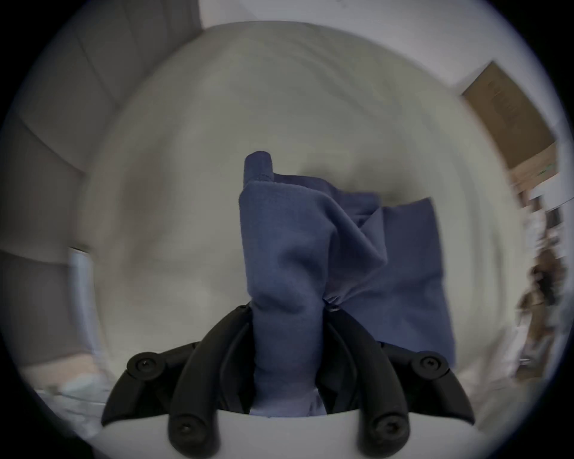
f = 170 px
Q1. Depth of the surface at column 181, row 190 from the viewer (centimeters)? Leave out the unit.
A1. 16.0

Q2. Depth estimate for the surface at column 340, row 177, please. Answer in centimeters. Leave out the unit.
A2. 16.9

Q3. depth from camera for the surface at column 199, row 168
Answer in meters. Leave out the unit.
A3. 0.166

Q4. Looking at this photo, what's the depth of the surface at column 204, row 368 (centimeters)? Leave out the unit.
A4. 4.3

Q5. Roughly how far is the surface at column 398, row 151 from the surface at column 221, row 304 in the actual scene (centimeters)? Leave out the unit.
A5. 27.9

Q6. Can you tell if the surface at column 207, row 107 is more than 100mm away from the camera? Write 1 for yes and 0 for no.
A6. 1

